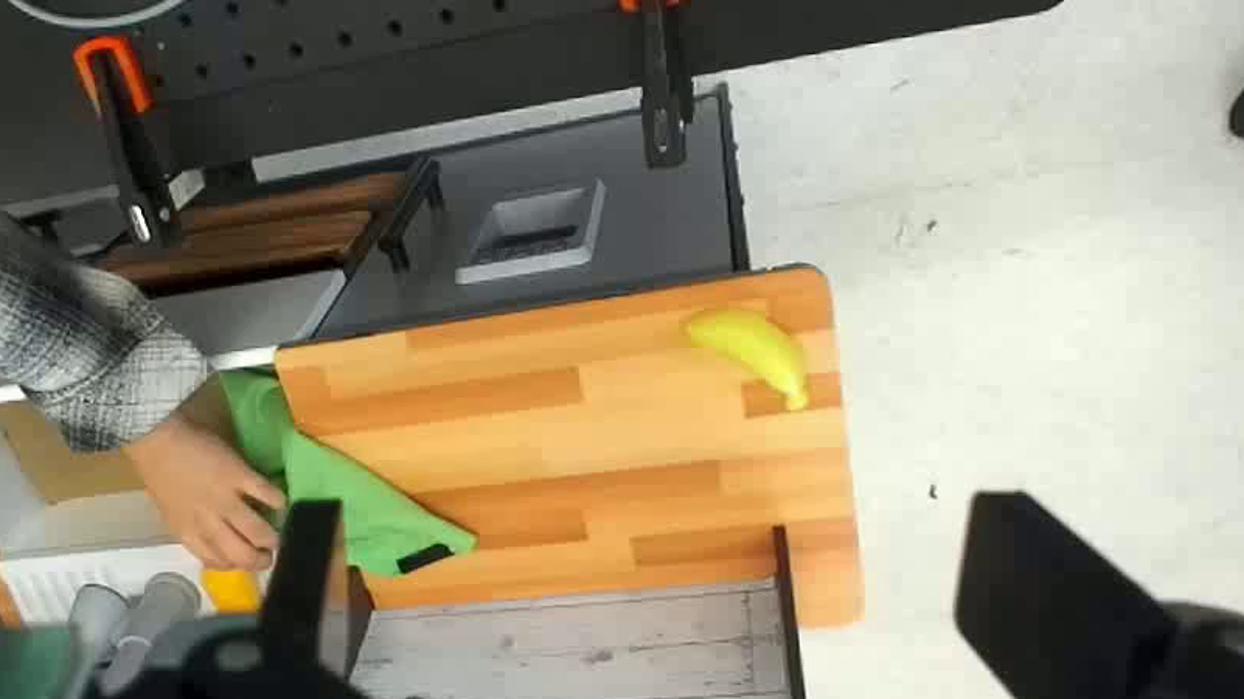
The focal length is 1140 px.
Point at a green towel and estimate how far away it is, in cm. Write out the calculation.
Pixel: (401, 536)
Opposite edges: (228, 404), (429, 563)
Size in pixels = sqrt((429 - 228)^2 + (563 - 404)^2) = 256 px
Physical size: about 19.8 cm
Depth = focal length * physical size / size in pixels = 1140 * 19.8 / 256 = 88.2 cm
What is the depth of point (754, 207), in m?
1.313
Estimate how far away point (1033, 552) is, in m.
0.142
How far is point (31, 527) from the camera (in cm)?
107.4
